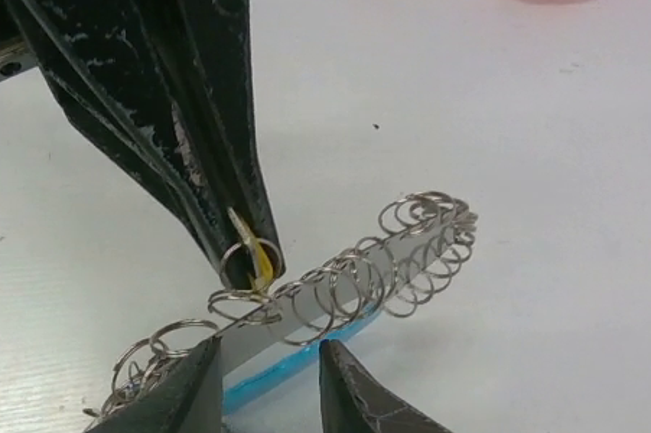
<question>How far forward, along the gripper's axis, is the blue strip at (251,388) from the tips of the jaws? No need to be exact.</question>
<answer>around 6 cm</answer>
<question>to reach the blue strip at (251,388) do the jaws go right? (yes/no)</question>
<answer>no</answer>
